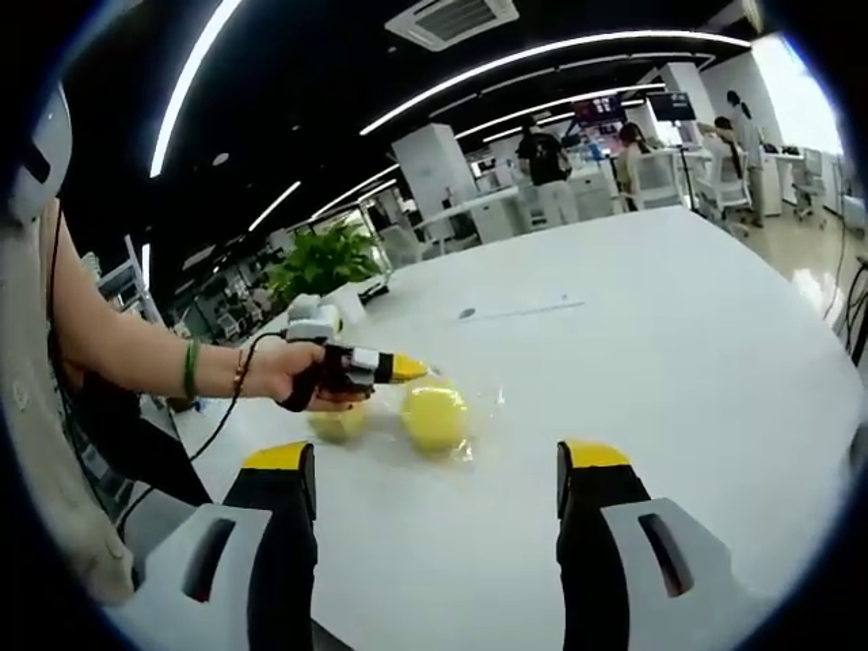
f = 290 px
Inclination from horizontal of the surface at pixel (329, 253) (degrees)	79
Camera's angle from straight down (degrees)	66
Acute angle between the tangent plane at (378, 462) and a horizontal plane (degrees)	0
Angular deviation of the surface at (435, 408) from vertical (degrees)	59
